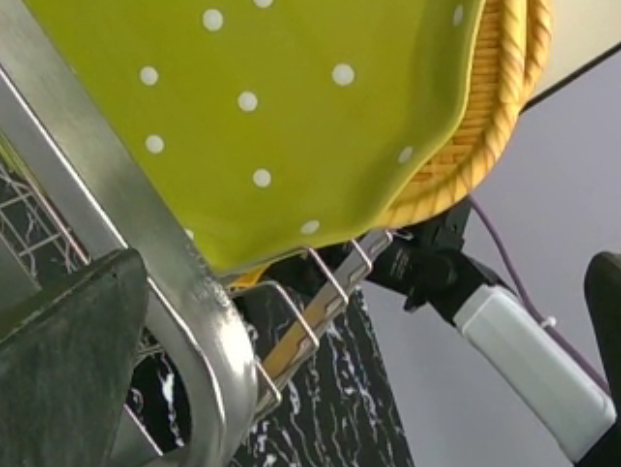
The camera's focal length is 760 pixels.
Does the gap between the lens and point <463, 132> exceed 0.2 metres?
yep
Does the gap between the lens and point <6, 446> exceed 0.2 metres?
nope
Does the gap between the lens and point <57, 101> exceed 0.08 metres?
yep
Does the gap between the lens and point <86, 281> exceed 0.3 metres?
nope
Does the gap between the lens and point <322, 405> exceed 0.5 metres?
yep
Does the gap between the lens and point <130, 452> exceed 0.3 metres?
nope
